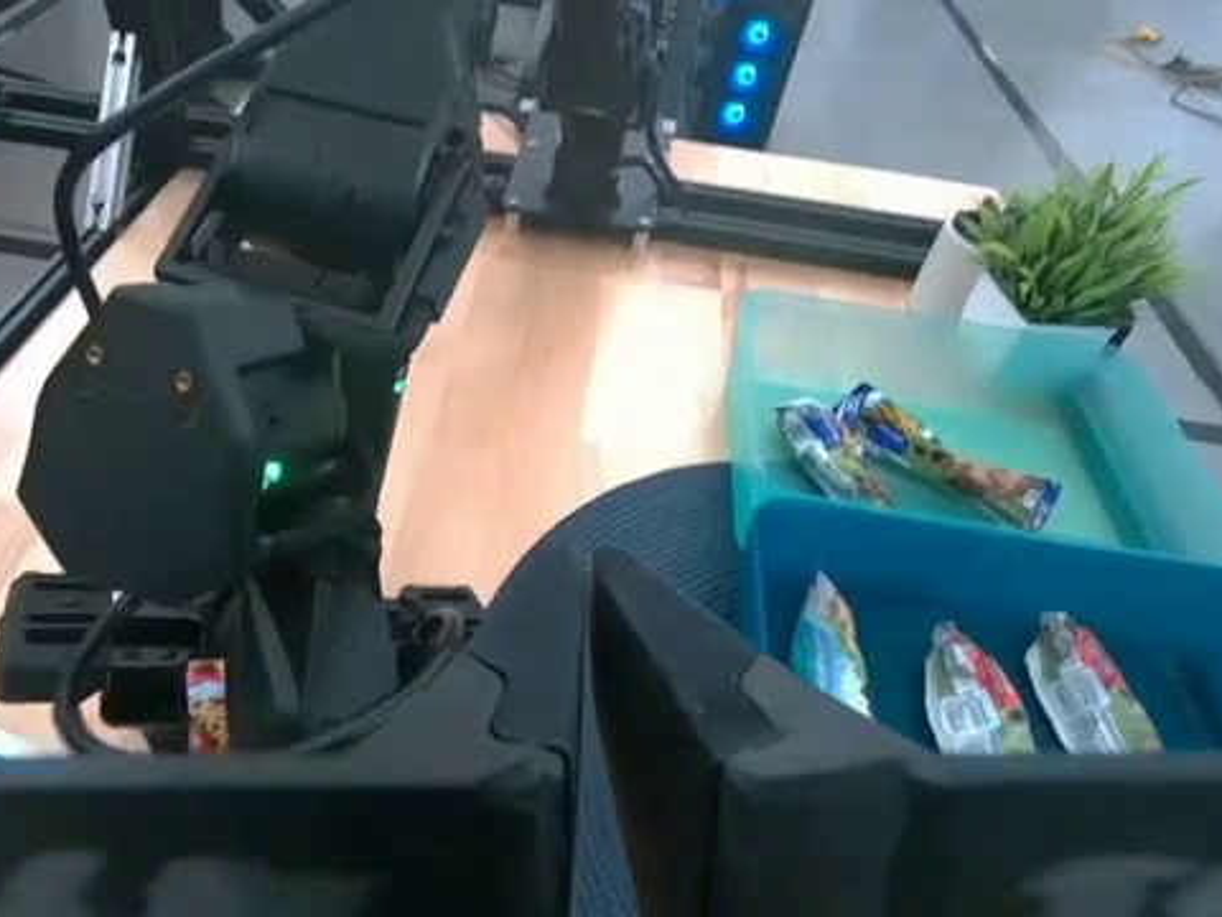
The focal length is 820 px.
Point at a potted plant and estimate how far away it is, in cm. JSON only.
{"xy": [1070, 243], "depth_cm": 52.1}
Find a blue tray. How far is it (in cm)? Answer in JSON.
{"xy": [1195, 627], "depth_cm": 42.6}
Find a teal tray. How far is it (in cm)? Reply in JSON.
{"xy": [1042, 403], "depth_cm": 58.3}
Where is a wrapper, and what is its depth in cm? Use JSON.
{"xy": [976, 704], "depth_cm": 39.2}
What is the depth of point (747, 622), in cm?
39.9
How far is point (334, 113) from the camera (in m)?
0.232
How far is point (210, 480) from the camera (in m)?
0.185
